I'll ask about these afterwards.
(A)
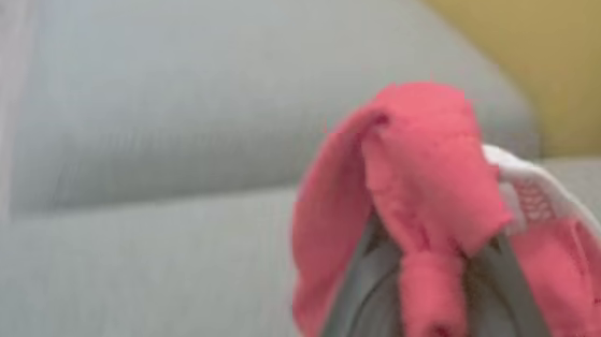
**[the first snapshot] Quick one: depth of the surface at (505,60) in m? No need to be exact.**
0.76 metres.

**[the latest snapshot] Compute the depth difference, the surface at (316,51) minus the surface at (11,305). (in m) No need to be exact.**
0.31 metres.

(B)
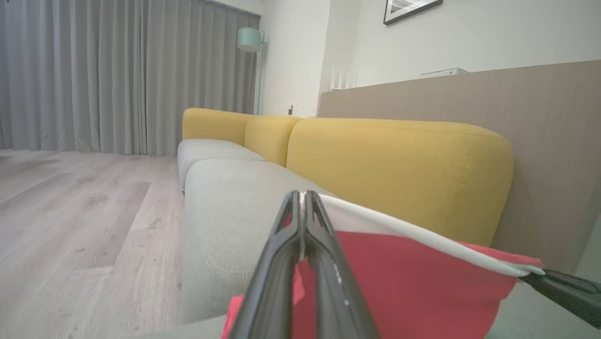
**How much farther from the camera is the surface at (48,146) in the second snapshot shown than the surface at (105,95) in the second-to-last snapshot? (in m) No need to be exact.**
2.07 metres.

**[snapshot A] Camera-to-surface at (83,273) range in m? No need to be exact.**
0.31 metres.

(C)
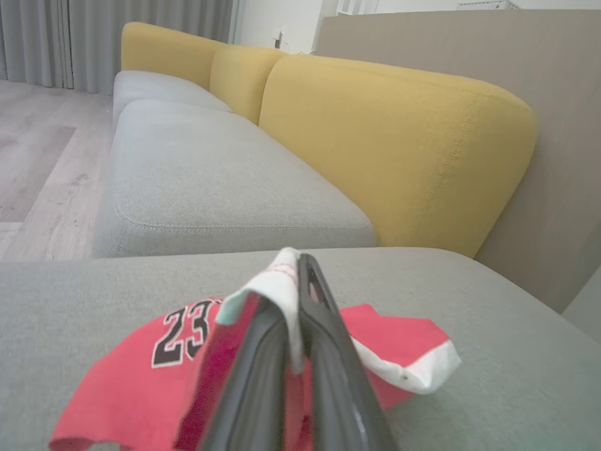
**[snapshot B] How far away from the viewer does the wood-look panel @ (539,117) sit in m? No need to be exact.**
0.67 metres.

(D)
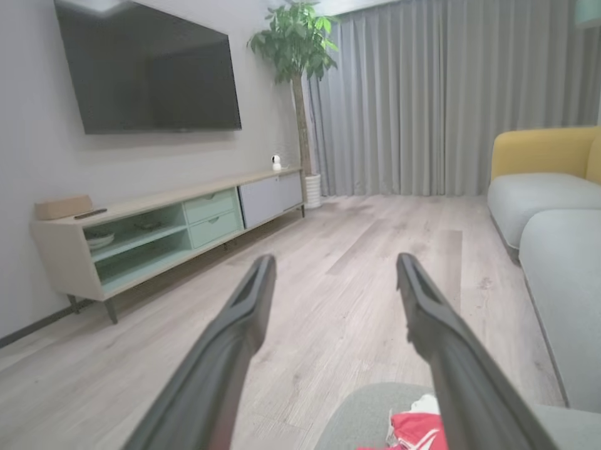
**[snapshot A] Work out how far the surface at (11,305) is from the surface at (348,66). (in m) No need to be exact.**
0.40 metres.

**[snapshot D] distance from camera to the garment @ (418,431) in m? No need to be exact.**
0.31 metres.

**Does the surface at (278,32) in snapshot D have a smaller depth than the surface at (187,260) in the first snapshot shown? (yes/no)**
No.

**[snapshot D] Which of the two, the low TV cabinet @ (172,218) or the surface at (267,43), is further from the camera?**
The surface at (267,43).

